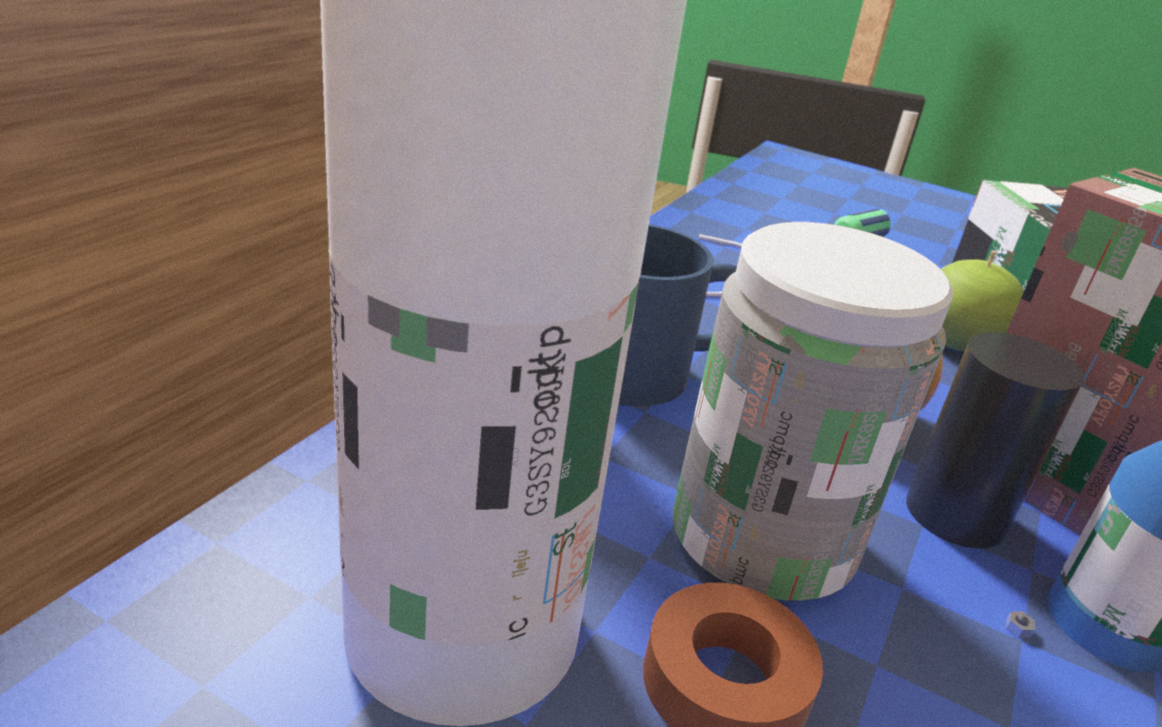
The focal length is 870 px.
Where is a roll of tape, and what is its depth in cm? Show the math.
Pixel: (739, 632)
Edge pixels: (645, 654), (820, 654)
Size in the image = 820 - 645 = 175 px
Real size ~ 6.4 cm
Depth = focal length * real size / size in the image = 870 * 6.4 / 175 = 31.8 cm
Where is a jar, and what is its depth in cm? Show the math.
Pixel: (807, 405)
Edge pixels: (703, 376), (906, 444)
Size in the image = sqrt((906 - 703)**2 + (444 - 376)**2) = 214 px
Real size ~ 7.9 cm
Depth = focal length * real size / size in the image = 870 * 7.9 / 214 = 32.1 cm
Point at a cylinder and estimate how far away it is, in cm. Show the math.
Pixel: (991, 438)
Edge pixels: (938, 536), (1036, 340)
Size in the image = sqrt((1036 - 938)**2 + (536 - 340)**2) = 219 px
Real size ~ 9.9 cm
Depth = focal length * real size / size in the image = 870 * 9.9 / 219 = 39.3 cm
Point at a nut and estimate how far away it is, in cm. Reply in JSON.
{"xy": [1020, 624], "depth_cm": 35.6}
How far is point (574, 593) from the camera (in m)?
0.288
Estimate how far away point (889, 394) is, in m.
0.302
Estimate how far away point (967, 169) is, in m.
3.352
